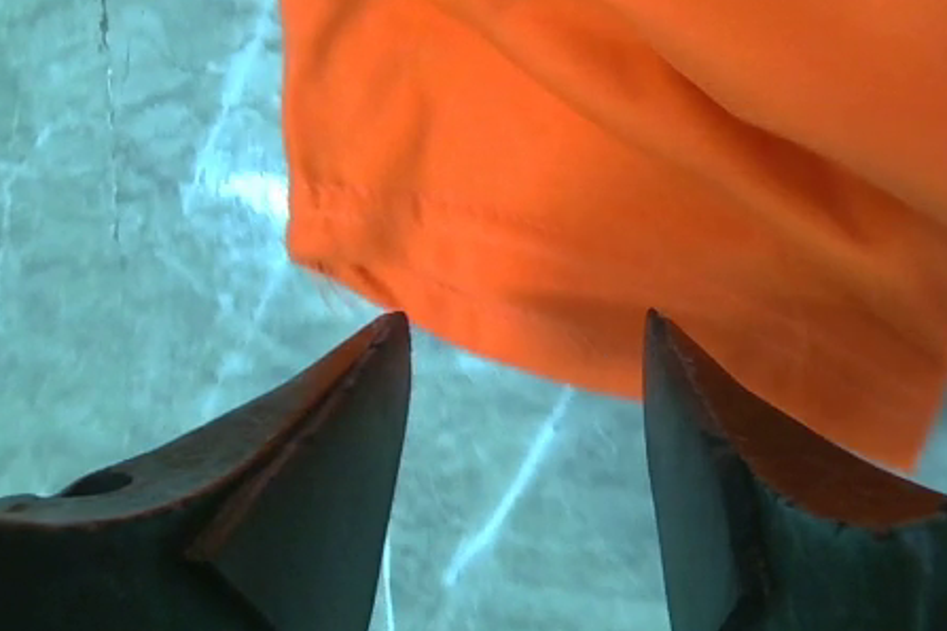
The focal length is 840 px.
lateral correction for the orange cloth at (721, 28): Right
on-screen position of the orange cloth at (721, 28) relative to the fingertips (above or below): Above
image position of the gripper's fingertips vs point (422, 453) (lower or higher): Higher
